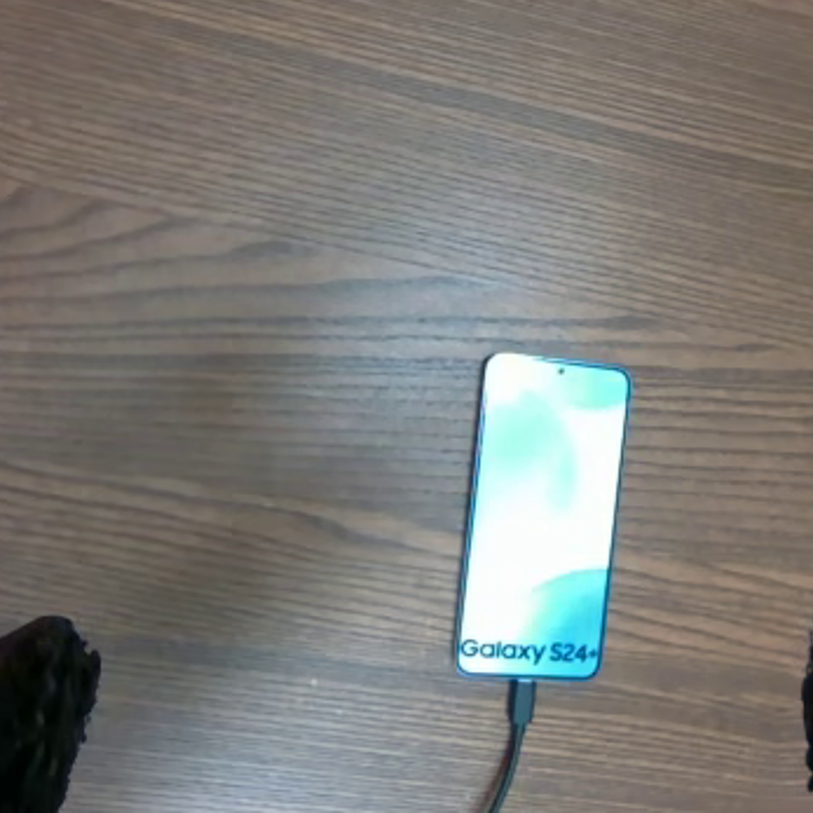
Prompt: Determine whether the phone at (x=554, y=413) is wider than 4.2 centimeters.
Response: Yes

